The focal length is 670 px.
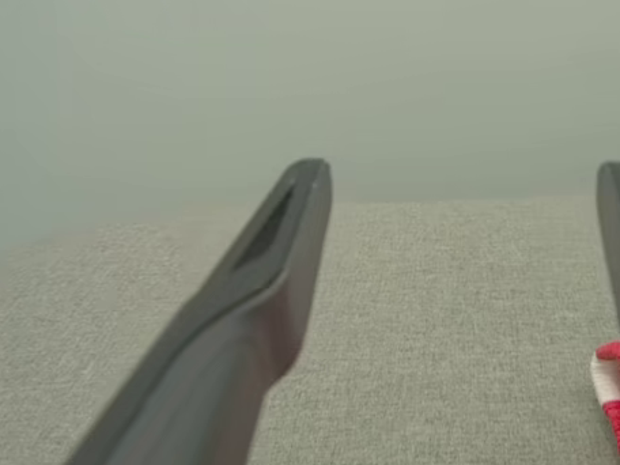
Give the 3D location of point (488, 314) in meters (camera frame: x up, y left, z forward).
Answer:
(-0.039, -0.084, 0.312)

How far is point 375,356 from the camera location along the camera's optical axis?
0.304 m

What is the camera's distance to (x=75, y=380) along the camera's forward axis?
1.106 ft

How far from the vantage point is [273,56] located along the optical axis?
691mm

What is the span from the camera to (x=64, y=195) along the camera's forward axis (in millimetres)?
840

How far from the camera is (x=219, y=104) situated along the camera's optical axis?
73.3cm

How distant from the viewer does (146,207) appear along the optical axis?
2.705 ft

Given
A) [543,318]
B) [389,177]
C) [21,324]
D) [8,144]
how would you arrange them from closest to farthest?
[543,318] → [21,324] → [389,177] → [8,144]

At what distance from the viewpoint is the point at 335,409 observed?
284 mm

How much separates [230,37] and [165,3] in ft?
0.234

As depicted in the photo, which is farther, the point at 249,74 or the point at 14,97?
the point at 14,97

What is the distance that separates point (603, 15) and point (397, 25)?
205 millimetres

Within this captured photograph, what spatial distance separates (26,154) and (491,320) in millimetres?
661

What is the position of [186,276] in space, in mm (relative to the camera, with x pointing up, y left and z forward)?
(-23, 65, 391)

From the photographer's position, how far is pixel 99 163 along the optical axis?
80.7cm

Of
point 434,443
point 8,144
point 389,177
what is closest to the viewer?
point 434,443

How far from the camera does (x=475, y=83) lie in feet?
2.165

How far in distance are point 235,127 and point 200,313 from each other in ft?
2.238

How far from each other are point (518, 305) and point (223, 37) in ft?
1.586

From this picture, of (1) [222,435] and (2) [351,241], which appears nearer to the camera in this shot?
(1) [222,435]

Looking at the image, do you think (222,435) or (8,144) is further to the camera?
(8,144)

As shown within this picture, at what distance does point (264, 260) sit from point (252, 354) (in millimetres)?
12

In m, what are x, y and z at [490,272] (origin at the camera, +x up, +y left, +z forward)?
(-0.021, -0.094, 0.342)
